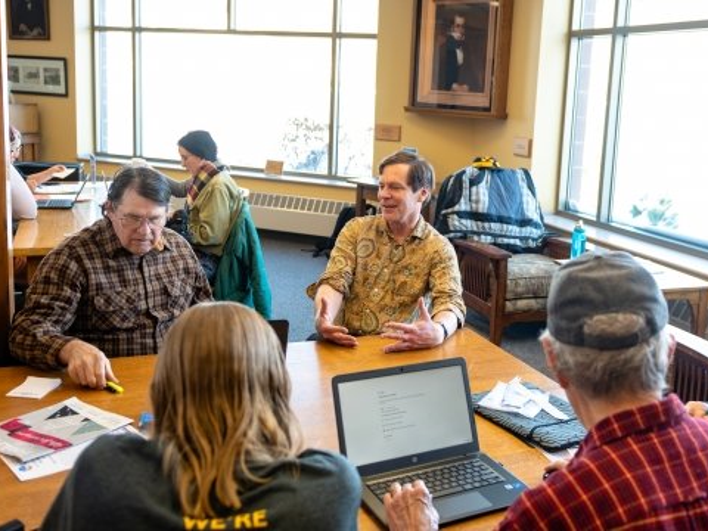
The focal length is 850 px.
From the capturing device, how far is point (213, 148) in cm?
443

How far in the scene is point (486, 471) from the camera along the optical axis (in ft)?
5.40

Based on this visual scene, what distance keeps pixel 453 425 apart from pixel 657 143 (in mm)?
3938

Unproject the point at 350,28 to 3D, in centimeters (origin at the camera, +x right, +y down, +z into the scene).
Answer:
(-3, -204, 739)

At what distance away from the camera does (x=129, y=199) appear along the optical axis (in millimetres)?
2270

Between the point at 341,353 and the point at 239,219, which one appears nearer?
the point at 341,353

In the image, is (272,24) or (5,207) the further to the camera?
(272,24)

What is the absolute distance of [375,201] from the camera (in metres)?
6.65

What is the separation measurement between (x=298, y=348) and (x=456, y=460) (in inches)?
31.8

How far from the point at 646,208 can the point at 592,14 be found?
140 cm

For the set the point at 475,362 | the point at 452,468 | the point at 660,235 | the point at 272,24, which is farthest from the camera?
the point at 272,24

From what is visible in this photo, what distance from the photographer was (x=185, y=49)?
8048mm

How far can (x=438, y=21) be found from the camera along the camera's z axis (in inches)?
246

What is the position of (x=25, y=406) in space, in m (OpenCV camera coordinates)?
(-0.70, 0.30, 1.90)

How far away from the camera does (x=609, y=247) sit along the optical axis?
16.7 ft

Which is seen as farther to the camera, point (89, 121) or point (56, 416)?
point (89, 121)

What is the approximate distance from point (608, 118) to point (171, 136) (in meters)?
4.40

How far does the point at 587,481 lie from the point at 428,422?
2.02ft

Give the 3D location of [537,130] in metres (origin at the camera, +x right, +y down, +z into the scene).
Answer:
(1.26, -0.92, 5.78)

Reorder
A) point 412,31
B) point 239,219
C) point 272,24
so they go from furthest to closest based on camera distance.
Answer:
point 272,24 > point 412,31 > point 239,219

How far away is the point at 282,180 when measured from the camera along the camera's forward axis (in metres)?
7.70

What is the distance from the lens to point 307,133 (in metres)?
7.78

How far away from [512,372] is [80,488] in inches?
54.1
